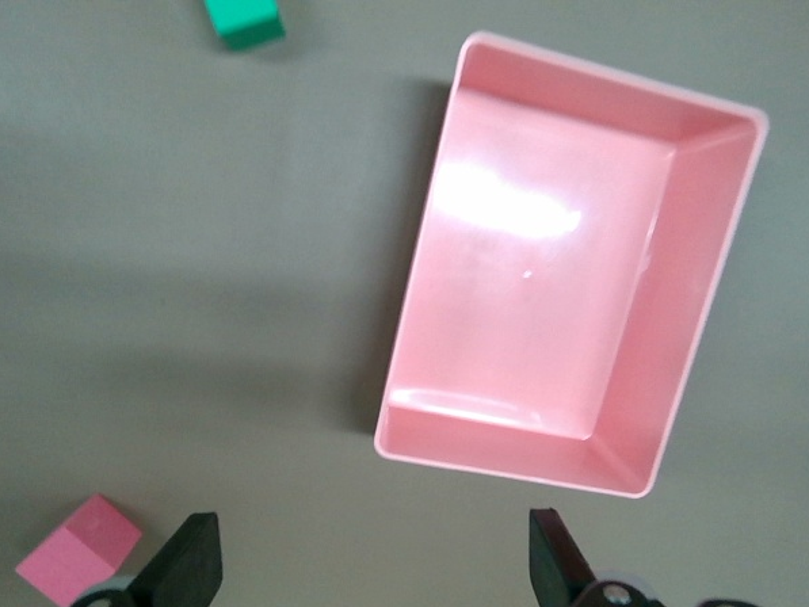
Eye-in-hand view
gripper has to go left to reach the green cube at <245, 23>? yes
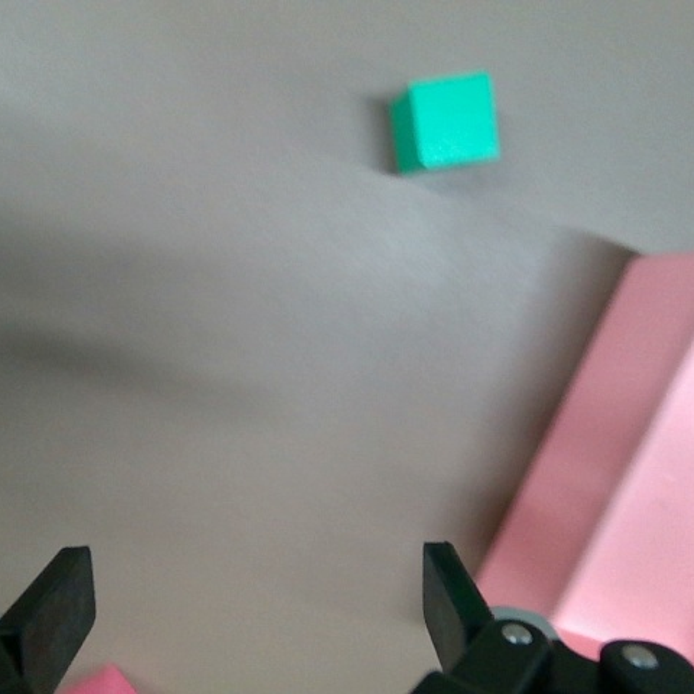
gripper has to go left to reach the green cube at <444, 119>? no
